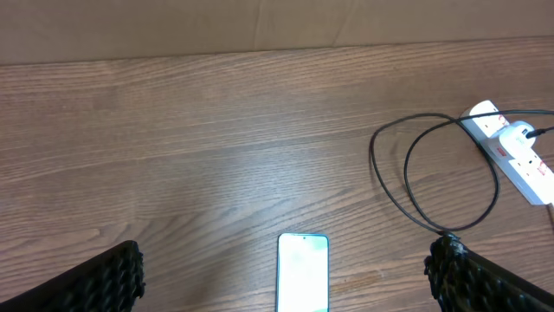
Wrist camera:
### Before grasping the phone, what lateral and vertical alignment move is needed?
Right 0.038 meters, down 0.240 meters.

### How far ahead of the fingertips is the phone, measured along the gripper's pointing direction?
~0.234 meters.

